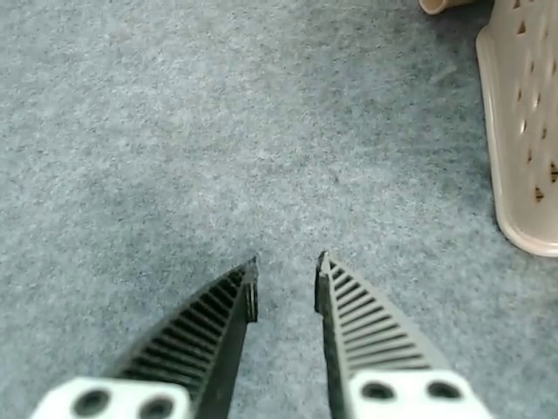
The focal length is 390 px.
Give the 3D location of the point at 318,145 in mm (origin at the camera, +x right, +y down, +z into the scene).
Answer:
(22, -34, 210)

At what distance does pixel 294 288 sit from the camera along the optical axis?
0.578 ft

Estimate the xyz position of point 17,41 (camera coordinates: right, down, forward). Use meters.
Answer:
(-0.207, -0.133, 0.313)

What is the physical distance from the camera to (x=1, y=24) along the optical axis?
0.331 metres

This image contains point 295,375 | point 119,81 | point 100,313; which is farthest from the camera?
point 119,81

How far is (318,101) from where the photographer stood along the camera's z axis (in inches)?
8.82

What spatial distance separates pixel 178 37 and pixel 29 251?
16.8cm

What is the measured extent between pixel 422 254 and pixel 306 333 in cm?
6.1

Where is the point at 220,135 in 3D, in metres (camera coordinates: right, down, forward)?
(-0.033, -0.042, 0.227)

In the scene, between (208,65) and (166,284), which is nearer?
(166,284)

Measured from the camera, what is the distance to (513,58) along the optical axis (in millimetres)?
169

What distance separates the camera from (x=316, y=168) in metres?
0.204

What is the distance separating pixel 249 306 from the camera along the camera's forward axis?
0.120m

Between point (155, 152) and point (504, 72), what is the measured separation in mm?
185

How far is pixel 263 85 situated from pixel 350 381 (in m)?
0.198

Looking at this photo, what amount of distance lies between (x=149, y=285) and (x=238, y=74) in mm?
139

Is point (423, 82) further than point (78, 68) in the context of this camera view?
No

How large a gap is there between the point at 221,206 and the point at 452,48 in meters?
0.157

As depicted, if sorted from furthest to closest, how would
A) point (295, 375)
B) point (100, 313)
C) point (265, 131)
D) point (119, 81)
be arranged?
point (119, 81), point (265, 131), point (100, 313), point (295, 375)

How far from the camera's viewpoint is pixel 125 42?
0.284m

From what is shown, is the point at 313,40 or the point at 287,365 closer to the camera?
the point at 287,365

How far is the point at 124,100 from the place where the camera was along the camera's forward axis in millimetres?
256

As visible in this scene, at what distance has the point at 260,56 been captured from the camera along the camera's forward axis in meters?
0.251
